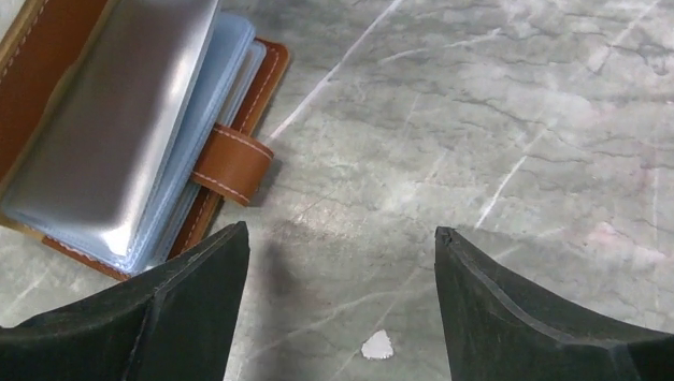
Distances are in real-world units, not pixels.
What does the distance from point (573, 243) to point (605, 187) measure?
2.2 cm

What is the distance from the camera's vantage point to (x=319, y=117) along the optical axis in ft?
0.57

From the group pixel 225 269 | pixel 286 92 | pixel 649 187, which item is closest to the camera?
pixel 225 269

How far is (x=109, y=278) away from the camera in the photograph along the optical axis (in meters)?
0.17

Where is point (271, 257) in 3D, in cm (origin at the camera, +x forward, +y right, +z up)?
(16.4, -2.3, -2.3)

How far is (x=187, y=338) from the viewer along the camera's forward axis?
0.325ft

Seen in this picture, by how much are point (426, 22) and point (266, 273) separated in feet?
0.36

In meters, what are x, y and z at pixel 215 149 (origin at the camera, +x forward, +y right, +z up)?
(0.158, -0.041, 0.014)

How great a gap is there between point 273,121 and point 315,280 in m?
0.06

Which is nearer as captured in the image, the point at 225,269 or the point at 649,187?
the point at 225,269

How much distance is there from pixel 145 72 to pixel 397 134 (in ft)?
0.29

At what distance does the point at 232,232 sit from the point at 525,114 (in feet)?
0.35

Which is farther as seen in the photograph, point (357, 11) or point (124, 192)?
point (357, 11)

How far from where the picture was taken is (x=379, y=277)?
15.6 cm

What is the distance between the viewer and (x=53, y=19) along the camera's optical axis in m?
0.12

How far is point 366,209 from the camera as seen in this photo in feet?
0.53

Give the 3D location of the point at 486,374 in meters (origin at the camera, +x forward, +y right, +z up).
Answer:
(0.088, 0.028, -0.035)

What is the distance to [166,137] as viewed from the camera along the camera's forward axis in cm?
15.0

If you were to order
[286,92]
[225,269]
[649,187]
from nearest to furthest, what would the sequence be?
[225,269], [649,187], [286,92]

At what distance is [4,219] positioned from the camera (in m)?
0.16

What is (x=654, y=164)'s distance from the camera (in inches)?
5.87

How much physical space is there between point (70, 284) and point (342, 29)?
5.50 inches

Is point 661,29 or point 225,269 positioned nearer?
point 225,269
